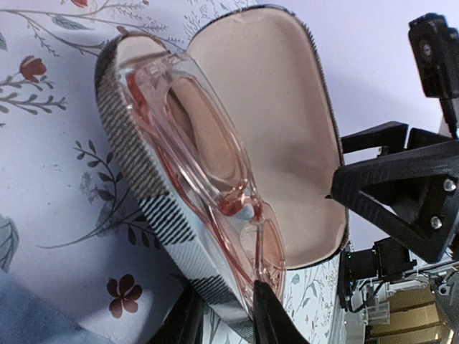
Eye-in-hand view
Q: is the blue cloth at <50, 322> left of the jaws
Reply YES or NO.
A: YES
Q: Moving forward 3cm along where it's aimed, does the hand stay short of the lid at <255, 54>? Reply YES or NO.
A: YES
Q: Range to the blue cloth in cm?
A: 5.2
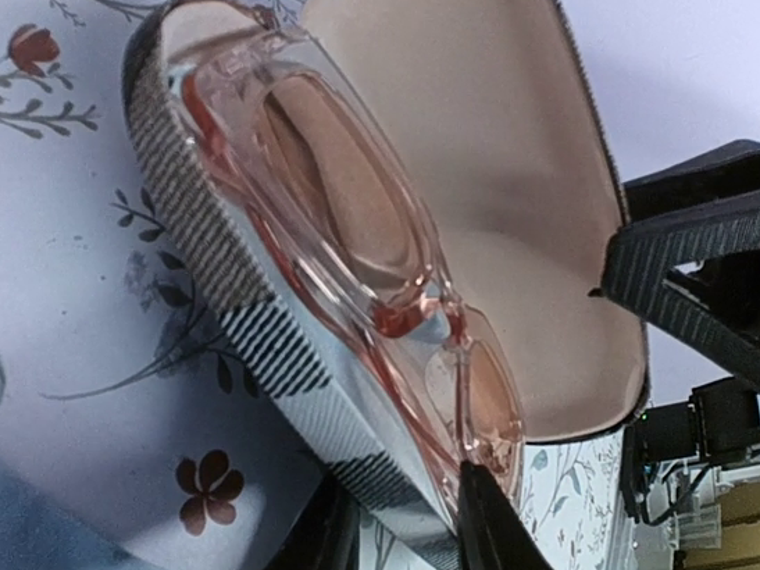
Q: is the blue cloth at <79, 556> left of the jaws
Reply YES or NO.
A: YES
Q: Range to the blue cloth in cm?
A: 5.3
